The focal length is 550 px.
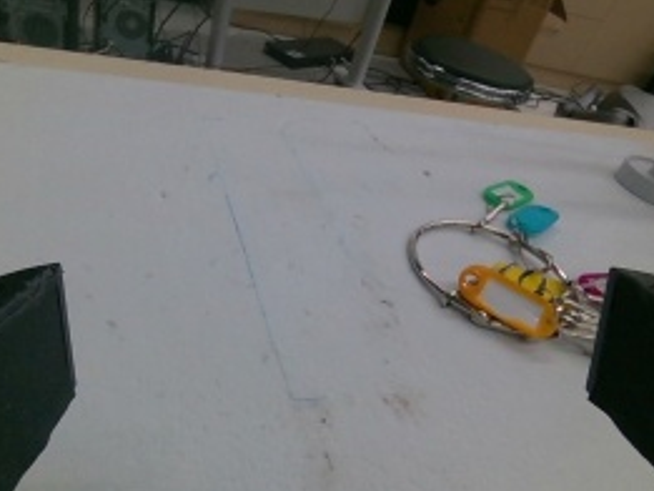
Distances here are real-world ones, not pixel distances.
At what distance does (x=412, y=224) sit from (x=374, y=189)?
3.6 centimetres

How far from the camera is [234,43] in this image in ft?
7.577

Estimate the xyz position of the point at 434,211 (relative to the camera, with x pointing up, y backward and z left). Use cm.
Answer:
(2.0, -33.5, -6.4)

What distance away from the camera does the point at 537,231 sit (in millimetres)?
343

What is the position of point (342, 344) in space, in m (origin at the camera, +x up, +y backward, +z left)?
(-0.041, -0.226, -0.006)

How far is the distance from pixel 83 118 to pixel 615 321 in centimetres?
29.4

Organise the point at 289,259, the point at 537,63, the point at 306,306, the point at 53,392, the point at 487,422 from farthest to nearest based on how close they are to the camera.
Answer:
the point at 537,63 > the point at 289,259 > the point at 306,306 > the point at 487,422 > the point at 53,392

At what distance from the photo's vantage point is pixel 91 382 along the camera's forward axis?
17.7 cm

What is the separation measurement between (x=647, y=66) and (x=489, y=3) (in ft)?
3.774

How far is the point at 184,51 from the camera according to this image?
1.994 metres

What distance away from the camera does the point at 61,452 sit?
15.6 cm

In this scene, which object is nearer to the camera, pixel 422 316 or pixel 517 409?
pixel 517 409

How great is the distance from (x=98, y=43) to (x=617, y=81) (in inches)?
100.46

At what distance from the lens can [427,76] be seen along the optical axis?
52.01 inches

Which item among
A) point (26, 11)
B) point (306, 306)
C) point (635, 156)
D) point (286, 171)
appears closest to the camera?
point (306, 306)

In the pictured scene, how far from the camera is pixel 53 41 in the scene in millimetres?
1291

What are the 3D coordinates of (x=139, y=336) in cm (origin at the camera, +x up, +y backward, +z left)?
(-3.4, -19.7, 7.0)

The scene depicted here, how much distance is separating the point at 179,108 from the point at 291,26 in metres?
2.345

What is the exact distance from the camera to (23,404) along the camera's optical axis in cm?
7.0

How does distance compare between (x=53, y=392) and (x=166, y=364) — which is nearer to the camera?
(x=53, y=392)

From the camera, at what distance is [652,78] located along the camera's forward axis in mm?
2840

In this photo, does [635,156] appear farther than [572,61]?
No

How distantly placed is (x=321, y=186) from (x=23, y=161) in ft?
0.524
